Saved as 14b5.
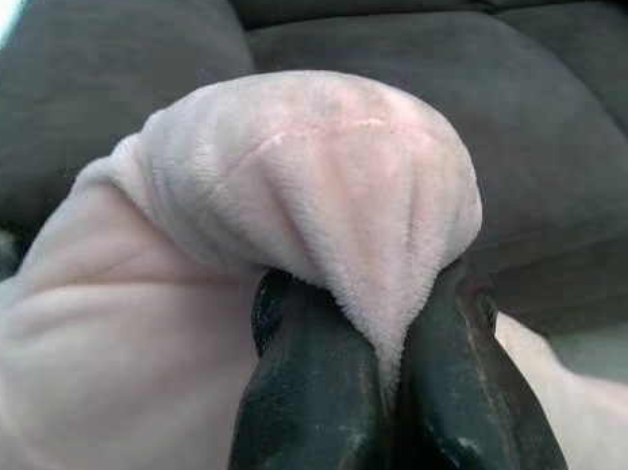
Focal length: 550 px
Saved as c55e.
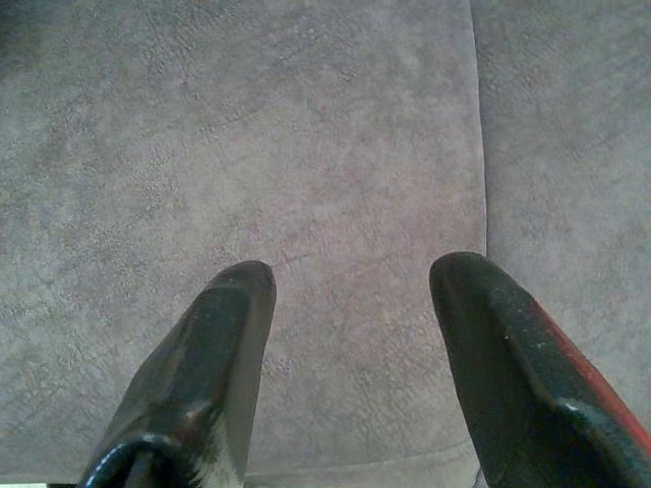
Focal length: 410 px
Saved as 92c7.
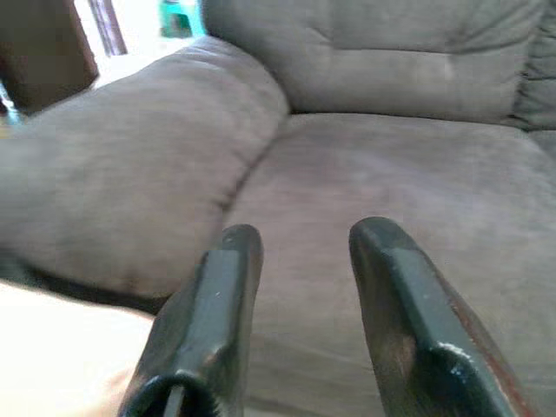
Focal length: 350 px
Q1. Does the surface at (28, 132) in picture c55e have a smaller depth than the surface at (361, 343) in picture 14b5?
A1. Nope.

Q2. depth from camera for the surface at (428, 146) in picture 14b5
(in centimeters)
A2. Roughly 7.7cm.

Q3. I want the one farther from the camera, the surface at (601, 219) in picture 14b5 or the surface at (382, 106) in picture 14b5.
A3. The surface at (601, 219) in picture 14b5.

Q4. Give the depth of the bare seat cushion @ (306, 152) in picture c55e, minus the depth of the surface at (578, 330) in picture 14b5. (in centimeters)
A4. -64.7cm.

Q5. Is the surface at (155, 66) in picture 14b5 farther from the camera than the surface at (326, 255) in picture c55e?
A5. Yep.

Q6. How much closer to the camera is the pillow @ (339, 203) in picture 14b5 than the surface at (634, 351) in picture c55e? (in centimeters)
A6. 16.1cm.

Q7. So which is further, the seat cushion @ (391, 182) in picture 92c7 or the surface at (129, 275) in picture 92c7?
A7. The seat cushion @ (391, 182) in picture 92c7.

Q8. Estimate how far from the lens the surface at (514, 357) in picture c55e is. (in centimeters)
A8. Roughly 6.2cm.

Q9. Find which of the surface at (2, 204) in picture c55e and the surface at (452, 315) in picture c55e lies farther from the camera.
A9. The surface at (2, 204) in picture c55e.

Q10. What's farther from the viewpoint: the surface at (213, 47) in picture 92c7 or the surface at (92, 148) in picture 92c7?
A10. The surface at (213, 47) in picture 92c7.

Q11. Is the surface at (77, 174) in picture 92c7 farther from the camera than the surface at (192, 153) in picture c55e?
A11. Yep.

